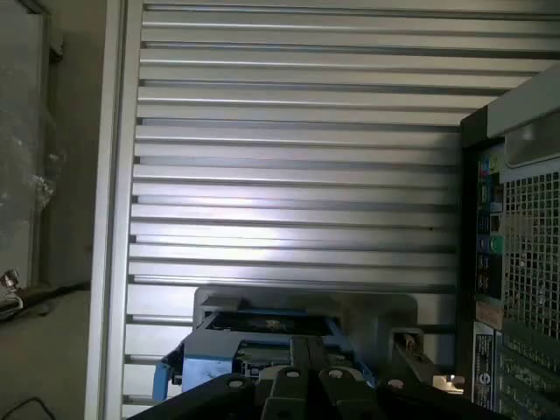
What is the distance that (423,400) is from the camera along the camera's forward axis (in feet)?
0.31

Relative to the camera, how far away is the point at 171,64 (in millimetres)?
352

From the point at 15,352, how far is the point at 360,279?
4.550 feet

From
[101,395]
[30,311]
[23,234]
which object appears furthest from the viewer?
[30,311]

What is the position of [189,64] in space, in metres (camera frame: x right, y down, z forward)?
(-0.092, -0.154, 0.352)

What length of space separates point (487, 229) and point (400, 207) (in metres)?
0.08

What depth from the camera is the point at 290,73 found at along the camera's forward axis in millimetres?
347

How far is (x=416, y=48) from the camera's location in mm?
345

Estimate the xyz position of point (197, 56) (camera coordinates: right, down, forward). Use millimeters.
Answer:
(-84, -162, 352)

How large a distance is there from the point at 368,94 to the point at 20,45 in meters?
1.25

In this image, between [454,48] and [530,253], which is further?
[454,48]

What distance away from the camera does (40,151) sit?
106.2 cm

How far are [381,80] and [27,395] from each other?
58.91 inches

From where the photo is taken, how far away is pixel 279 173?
342mm

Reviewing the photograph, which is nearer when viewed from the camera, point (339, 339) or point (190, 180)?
point (339, 339)

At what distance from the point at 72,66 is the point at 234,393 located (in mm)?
1456

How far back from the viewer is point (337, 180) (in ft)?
1.12

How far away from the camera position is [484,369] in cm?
31.3

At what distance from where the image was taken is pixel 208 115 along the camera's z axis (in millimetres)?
348

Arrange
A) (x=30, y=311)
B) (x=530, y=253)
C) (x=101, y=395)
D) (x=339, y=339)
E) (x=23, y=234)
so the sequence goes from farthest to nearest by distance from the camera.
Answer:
(x=30, y=311)
(x=23, y=234)
(x=101, y=395)
(x=530, y=253)
(x=339, y=339)

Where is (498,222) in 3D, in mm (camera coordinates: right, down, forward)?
(183, 7, 286)

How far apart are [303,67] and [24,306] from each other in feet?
4.21
